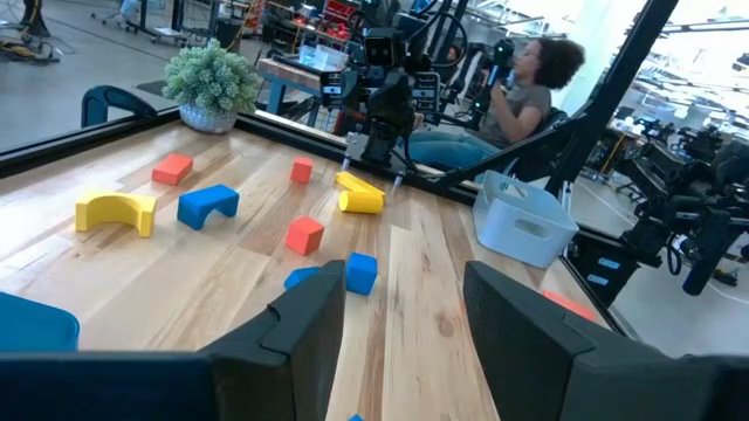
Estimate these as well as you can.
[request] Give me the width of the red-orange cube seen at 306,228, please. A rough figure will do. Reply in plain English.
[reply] 4 centimeters, roughly.
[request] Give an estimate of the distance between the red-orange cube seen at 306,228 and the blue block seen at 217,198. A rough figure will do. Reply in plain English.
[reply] It's about 10 centimeters.
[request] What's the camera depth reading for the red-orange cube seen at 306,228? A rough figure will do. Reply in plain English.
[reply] Approximately 43 centimeters.
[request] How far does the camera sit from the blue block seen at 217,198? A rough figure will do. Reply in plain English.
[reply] Looks like 42 centimeters.
